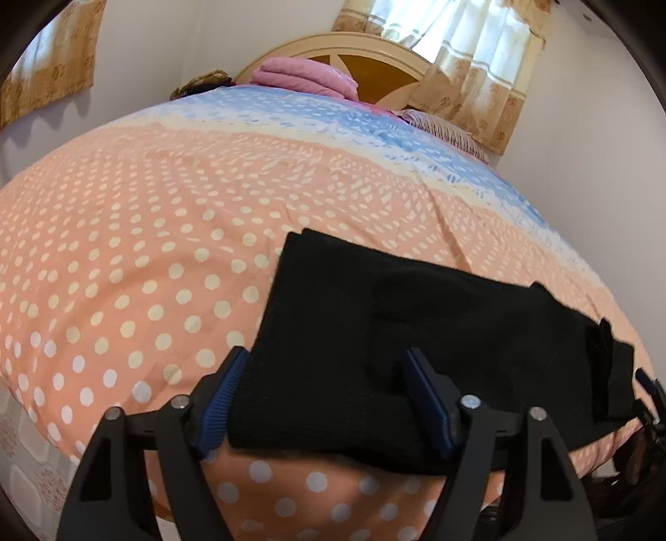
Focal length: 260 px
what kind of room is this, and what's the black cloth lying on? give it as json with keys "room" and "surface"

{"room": "bedroom", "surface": "bed"}

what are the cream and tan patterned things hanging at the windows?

they're curtains.

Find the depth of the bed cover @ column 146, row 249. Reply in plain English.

It's roughly 133 millimeters from the lens.

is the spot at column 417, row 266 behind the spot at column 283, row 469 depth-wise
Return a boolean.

true

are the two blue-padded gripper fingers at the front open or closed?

the gripper is open, with its two fingers spread apart.

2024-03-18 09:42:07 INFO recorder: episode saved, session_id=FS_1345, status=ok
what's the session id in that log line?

it's FS_1345

